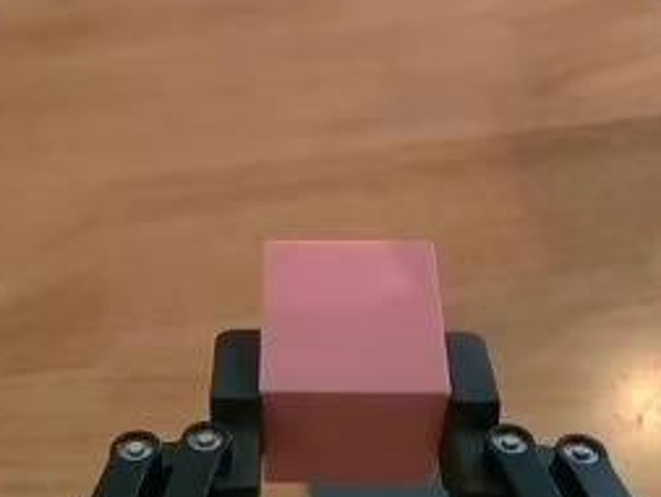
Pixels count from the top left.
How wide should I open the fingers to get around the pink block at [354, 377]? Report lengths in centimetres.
2.8 cm
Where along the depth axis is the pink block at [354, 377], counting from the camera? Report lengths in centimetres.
15.3 cm
